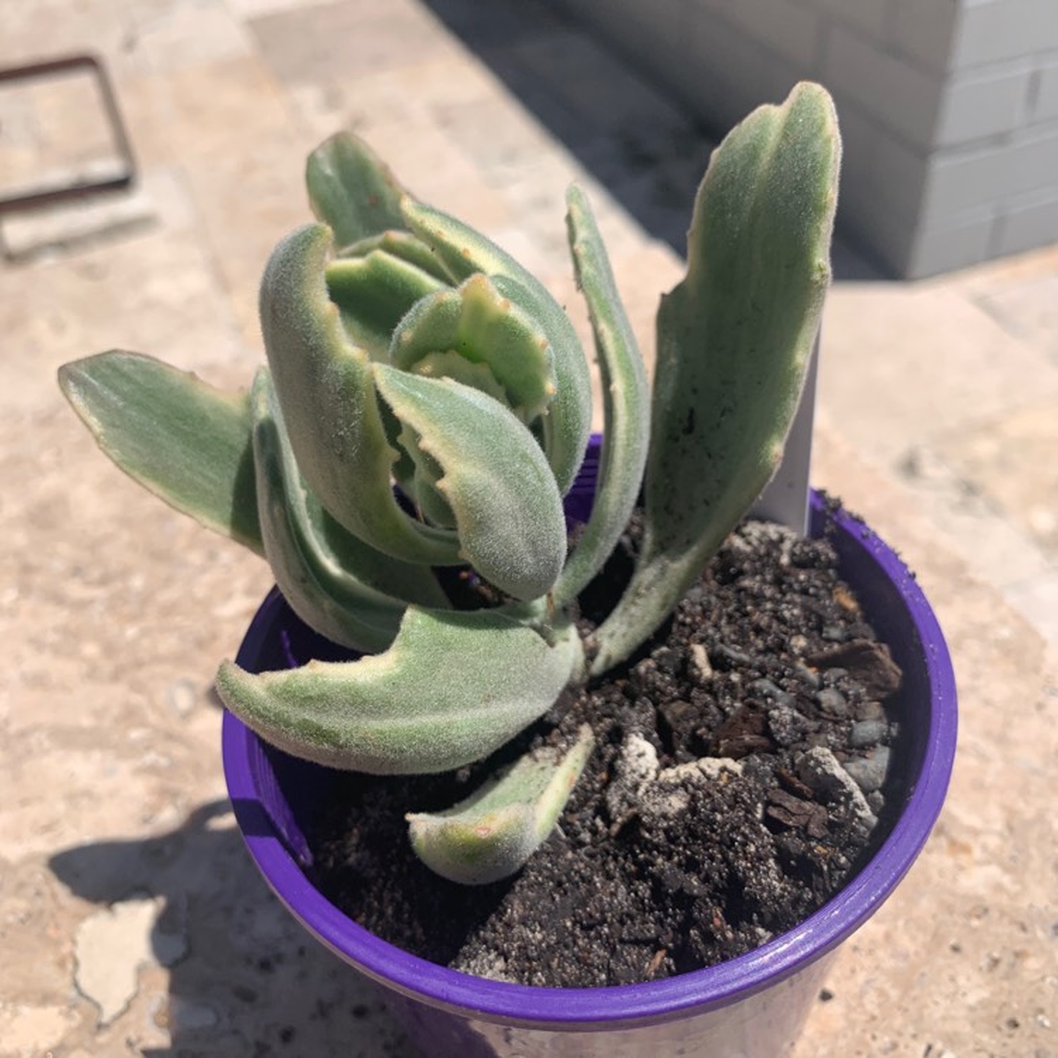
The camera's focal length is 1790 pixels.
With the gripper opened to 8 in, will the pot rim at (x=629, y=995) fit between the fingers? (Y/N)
Y.
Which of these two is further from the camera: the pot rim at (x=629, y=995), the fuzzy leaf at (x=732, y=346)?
It would be the fuzzy leaf.
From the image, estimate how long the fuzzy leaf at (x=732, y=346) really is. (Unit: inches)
I'd put the fuzzy leaf at (x=732, y=346) at 4.7 in.
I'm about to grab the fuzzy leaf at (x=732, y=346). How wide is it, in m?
0.030 m
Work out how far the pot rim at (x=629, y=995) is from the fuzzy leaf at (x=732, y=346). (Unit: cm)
My estimate is 12.8 cm.
